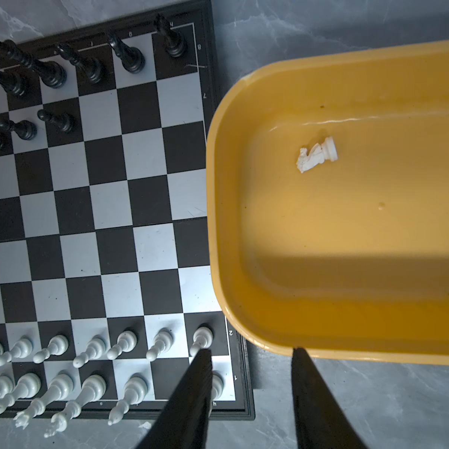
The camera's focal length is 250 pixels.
Prompt: Should a centred tool travel towards or away from the left side of the frame to grab the yellow tray @ <406, 350>?
Response: away from

Prompt: If each half of the frame held a separate inventory, which half's inventory, left or right, would be missing the white knight @ <316, 154>?
Response: left

Prompt: Rotate the picture 90 degrees anticlockwise: which edge, bottom or top, is the yellow tray @ <406, 350> now closer to?
Response: top

